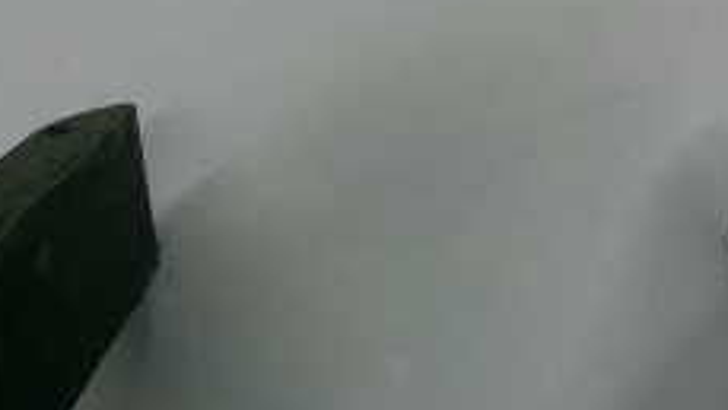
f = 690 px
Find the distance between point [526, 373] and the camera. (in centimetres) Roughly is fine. Point [526, 373] sits about 10 cm away.
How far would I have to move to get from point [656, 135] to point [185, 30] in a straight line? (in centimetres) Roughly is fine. About 8 cm, straight-line.
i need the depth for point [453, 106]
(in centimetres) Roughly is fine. The depth is 11 cm.
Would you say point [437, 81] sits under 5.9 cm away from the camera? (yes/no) No
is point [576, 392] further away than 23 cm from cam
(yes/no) No
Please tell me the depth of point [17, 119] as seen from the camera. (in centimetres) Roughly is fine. It's about 12 cm away.
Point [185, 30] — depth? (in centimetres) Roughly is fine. That's 12 cm.
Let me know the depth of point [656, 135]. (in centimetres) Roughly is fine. Close to 11 cm.
